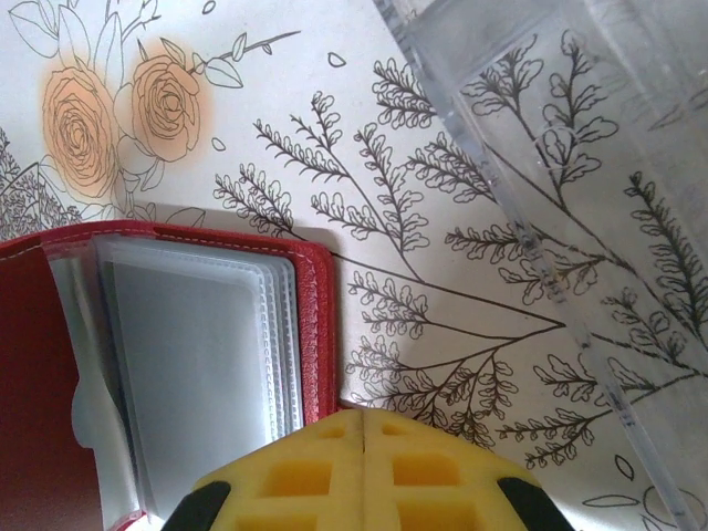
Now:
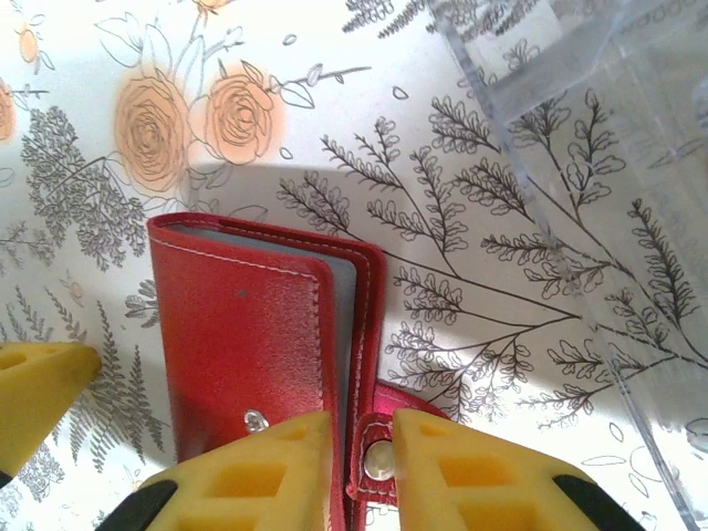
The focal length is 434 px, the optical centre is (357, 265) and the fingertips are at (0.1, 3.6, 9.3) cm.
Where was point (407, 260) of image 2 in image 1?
[361, 263]
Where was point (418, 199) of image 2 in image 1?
[368, 189]
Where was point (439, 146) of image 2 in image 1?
[387, 122]
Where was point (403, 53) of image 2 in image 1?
[335, 10]
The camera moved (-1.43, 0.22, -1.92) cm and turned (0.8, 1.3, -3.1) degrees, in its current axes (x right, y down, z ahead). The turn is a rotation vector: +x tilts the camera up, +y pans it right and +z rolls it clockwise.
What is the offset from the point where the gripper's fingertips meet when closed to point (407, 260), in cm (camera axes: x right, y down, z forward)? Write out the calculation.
Same point in image 1: (361, 263)
Lens distortion: small
Corrected for the turn = (361, 263) rotated by (-0.8, -1.3, 3.1) degrees = (351, 269)
Shift in x = 351 - 407 = -56 px
Pixels from centre = 351 - 357 = -6 px
Depth = (focal length · move right - pixels from centre · move ahead) / shift = (434 · (-1.43) - (-6) · (-1.92)) / (-56) = (-620.62 - 11.52) / (-56) = -632.14 / (-56) = 11.3 cm
Right of the camera = (x - centre x) · depth / focal length = (407 - 357) · 11.3 / 434 = 1.3 cm
Down from the camera = (y - centre y) · depth / focal length = (260 - 265) · 11.3 / 434 = -0.1 cm
From the fingertips = (right, down, depth) - fingertips = (1.3, -0.1, 11.3) - (0.1, 3.6, 9.3) = (1.2, -3.7, 2.0) cm
Is that point where the fingertips would close? no
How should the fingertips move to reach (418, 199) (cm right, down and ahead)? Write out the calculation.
Same point in image 1: (368, 189)
Lens distortion: small
Corrected for the turn = (368, 189) rotated by (-0.8, -1.3, 3.1) degrees = (362, 196)
Shift in x = 362 - 418 = -56 px
Pixels from centre = 362 - 357 = 5 px
Depth = (focal length · move right - pixels from centre · move ahead) / shift = (434 · (-1.43) - 5 · (-1.92)) / (-56) = (-620.62 - (-9.6)) / (-56) = -611.02 / (-56) = 10.9 cm
Right of the camera = (x - centre x) · depth / focal length = (418 - 357) · 10.9 / 434 = 1.5 cm
Down from the camera = (y - centre y) · depth / focal length = (199 - 265) · 10.9 / 434 = -1.7 cm
From the fingertips = (right, down, depth) - fingertips = (1.5, -1.7, 10.9) - (0.1, 3.6, 9.3) = (1.4, -5.3, 1.6) cm
Is that point where the fingertips would close? no
